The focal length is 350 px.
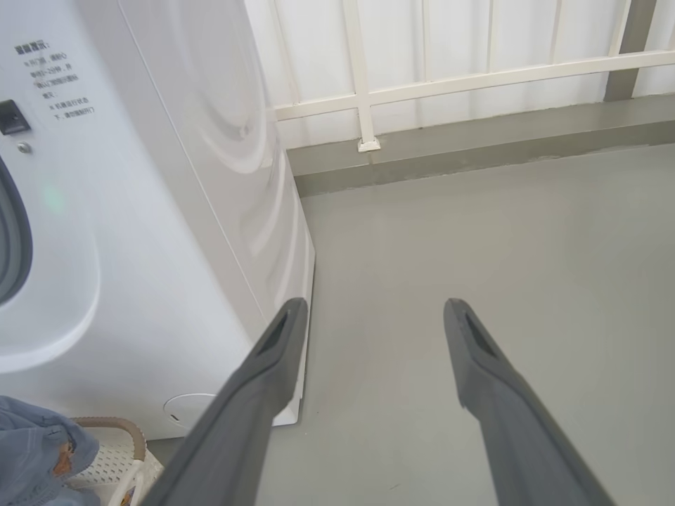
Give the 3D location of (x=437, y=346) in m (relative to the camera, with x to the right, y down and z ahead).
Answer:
(0.161, 0.150, 0.553)

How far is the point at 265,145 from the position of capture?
1.691 ft

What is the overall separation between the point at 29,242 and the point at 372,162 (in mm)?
800

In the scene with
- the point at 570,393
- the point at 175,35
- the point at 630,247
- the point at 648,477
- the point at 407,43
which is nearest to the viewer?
the point at 175,35

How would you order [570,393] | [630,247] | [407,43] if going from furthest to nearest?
[407,43]
[630,247]
[570,393]

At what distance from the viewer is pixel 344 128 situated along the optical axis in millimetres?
1092

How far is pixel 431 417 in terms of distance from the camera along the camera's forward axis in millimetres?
467

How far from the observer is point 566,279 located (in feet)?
1.979

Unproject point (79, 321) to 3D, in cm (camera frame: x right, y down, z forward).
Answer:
(-25.7, 6.8, 36.0)

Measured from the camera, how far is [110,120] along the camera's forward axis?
0.225m

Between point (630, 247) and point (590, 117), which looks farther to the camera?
point (590, 117)

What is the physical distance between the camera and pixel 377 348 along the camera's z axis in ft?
1.881

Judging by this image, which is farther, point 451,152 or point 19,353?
point 451,152

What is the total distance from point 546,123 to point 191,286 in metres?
1.096

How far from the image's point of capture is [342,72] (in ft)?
3.182

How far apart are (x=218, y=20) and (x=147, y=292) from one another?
30.2 centimetres

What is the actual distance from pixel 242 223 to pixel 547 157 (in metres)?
0.932

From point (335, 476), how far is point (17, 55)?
1.625ft

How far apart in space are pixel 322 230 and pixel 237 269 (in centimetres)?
52.9

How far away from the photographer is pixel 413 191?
37.33 inches

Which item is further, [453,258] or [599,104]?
[599,104]

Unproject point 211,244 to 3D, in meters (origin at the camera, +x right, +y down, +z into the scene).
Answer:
(-0.109, -0.008, 0.310)

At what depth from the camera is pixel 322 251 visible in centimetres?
81.4
